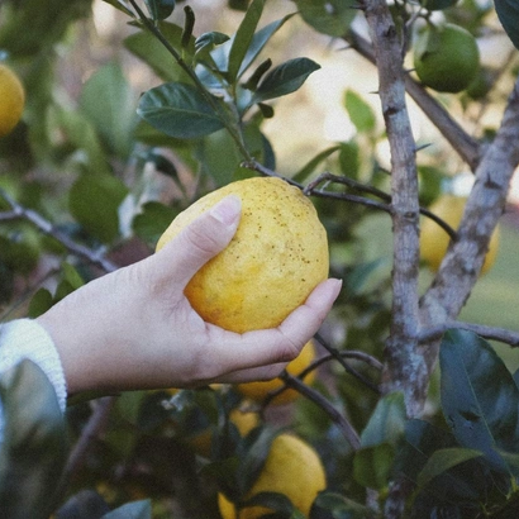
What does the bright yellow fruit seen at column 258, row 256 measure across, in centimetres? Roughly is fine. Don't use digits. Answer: eight centimetres
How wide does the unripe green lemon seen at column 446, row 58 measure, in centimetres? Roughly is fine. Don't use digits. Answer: five centimetres
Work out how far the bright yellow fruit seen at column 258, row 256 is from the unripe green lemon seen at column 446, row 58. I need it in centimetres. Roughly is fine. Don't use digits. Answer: twenty-three centimetres
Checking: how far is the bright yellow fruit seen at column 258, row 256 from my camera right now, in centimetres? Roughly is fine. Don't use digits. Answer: fifty-three centimetres
